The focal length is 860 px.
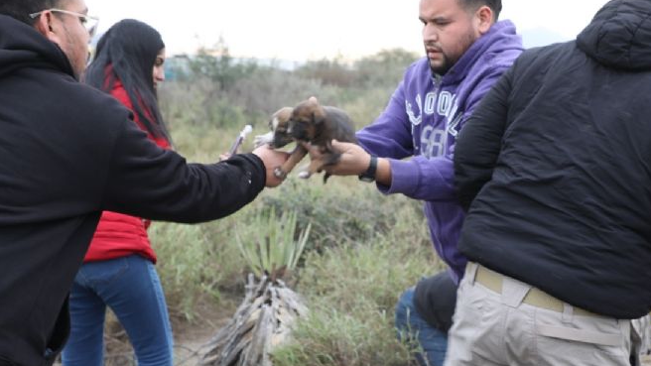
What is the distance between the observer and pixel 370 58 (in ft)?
93.5

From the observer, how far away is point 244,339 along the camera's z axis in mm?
4849

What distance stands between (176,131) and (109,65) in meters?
9.32

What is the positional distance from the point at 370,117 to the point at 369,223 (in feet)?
24.2

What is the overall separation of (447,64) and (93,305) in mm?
1911

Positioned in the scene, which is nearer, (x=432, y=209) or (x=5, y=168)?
(x=5, y=168)

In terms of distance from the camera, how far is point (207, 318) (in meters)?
6.31

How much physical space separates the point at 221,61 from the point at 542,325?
49.6ft

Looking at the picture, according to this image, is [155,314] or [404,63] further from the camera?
[404,63]

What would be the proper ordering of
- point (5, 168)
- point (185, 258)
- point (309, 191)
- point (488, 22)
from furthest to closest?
point (309, 191) > point (185, 258) > point (488, 22) > point (5, 168)

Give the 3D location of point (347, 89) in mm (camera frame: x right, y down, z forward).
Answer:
(521, -2167, 20116)

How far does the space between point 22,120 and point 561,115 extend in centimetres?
150

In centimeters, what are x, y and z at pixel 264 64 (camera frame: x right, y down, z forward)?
(-133, -258, 1900)

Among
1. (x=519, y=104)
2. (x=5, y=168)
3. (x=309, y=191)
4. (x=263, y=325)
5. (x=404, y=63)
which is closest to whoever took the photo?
(x=5, y=168)

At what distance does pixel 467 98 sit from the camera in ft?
10.2

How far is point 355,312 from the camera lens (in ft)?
16.4

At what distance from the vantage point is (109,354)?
5.59 meters

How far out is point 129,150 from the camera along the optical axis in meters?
2.32

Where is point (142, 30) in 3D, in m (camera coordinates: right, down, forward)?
(-0.78, -0.65, 3.73)

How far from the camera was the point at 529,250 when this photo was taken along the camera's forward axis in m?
2.52

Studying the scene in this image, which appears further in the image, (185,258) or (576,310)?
(185,258)

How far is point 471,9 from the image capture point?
3203 mm

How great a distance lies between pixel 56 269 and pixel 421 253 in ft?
14.7
